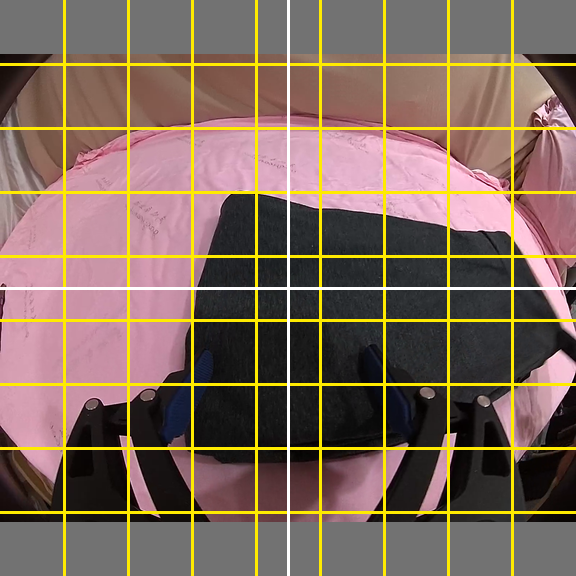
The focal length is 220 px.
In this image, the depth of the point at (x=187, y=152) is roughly three hundred twenty-eight millimetres.
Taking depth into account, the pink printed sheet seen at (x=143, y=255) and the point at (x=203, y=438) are one hundred seventy-three millimetres apart.
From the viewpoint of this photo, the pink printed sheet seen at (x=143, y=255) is one hundred eighty-two millimetres away.
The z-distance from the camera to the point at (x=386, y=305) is one hundred thirty-five millimetres.
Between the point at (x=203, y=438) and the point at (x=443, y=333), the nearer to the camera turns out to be the point at (x=203, y=438).
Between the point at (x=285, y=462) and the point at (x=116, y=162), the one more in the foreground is the point at (x=285, y=462).
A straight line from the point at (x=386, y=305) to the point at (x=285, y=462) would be one hundred thirteen millimetres long.
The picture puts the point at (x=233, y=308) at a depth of one hundred twenty-nine millimetres.
